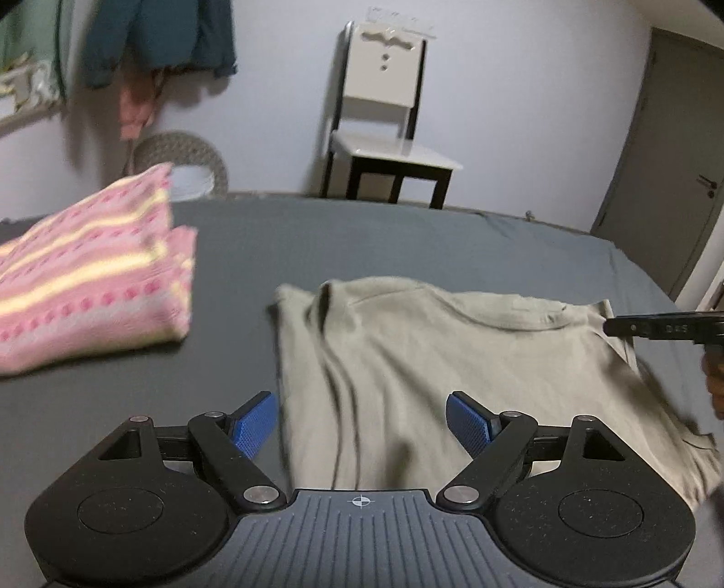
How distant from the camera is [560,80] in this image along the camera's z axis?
53.74 inches

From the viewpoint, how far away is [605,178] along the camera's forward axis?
5.921ft

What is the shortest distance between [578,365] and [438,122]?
57.98 inches

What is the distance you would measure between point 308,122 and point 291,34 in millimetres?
417

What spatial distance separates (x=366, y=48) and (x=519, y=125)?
895 millimetres

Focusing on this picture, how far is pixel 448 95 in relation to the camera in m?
1.37

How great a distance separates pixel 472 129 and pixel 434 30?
0.54 meters

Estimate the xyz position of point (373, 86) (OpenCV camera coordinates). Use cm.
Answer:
(4.9, -89.9, 128.0)

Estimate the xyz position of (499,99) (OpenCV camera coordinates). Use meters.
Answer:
(0.690, -0.991, 1.417)

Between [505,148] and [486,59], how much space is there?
0.50 m

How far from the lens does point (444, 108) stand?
1.41m

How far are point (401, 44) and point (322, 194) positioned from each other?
2.602ft

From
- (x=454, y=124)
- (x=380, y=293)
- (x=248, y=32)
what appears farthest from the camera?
(x=454, y=124)

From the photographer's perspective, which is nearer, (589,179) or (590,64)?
(590,64)

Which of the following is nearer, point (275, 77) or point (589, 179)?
point (275, 77)

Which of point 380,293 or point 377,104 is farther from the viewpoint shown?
point 377,104

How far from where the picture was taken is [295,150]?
1.39 meters

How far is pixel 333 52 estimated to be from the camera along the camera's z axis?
1.16 metres

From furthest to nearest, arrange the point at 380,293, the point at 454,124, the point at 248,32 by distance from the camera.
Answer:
the point at 454,124 > the point at 248,32 > the point at 380,293

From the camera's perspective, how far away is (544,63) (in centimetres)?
130.1

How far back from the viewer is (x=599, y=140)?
5.330 feet

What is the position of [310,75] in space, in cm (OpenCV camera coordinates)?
(-21.3, -91.6, 120.3)

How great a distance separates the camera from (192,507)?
4.8 cm
